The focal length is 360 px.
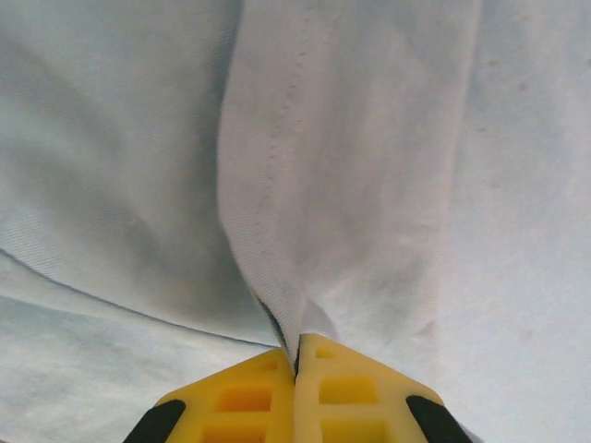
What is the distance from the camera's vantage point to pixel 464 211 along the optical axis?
0.389 ft

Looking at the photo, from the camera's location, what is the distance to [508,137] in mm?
110

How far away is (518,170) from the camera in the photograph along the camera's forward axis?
0.378 ft

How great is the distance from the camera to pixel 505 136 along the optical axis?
109 millimetres

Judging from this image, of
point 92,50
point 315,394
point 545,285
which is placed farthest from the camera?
point 545,285

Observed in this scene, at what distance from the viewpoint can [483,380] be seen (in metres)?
0.16

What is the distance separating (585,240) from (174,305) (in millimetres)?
146

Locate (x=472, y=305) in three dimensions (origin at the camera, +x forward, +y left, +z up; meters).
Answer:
(0.137, -0.069, -0.031)

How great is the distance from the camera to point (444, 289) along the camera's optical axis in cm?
13.1

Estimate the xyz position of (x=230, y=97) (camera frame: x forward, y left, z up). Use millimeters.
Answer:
(91, 15, 32)

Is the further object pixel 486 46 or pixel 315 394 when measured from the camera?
pixel 486 46

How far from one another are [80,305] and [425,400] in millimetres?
91

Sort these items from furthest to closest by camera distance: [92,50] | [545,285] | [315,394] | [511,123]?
[545,285]
[511,123]
[92,50]
[315,394]

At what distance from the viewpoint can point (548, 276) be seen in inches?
5.40

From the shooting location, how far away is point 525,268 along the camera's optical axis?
13.3cm

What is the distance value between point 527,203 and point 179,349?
124 mm

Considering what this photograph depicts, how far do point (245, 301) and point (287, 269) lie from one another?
0.02 metres

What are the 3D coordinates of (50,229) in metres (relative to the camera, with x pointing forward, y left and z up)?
(0.089, 0.060, -0.002)

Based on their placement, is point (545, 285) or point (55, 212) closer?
point (55, 212)

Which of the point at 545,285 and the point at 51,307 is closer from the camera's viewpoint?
the point at 51,307

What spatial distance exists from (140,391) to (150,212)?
0.07 meters

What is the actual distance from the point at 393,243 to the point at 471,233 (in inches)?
1.13

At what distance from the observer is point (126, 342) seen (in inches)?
4.35
